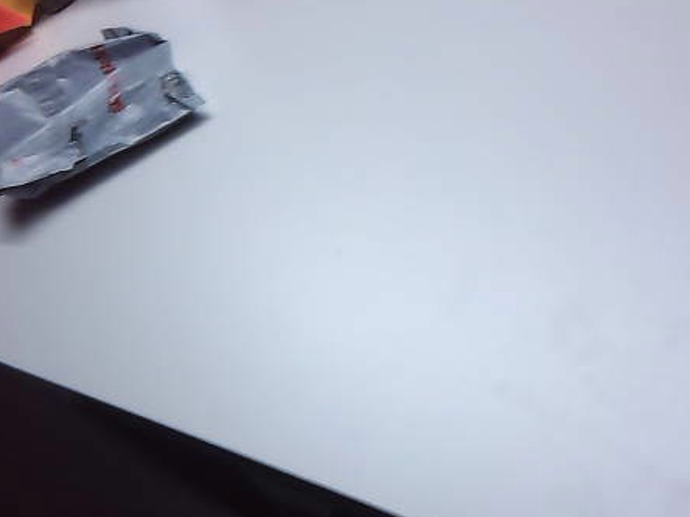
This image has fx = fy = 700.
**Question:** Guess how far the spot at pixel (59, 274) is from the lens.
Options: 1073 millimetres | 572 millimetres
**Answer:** 572 millimetres

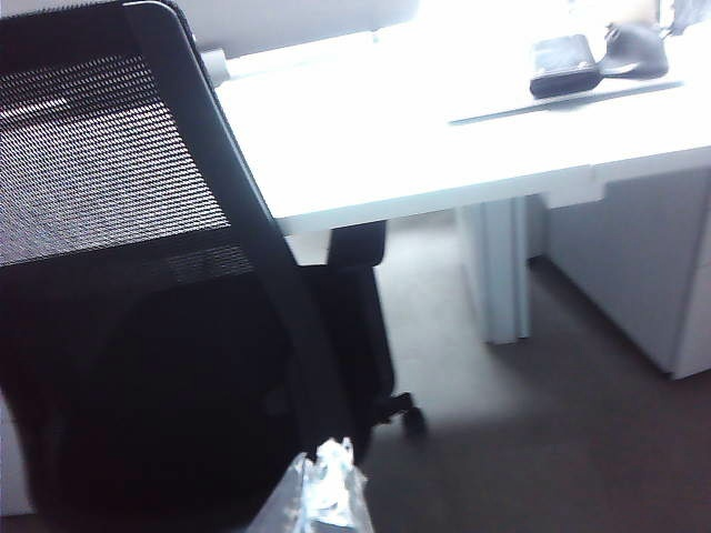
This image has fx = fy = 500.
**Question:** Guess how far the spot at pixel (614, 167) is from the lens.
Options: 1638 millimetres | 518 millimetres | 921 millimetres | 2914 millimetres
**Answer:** 518 millimetres

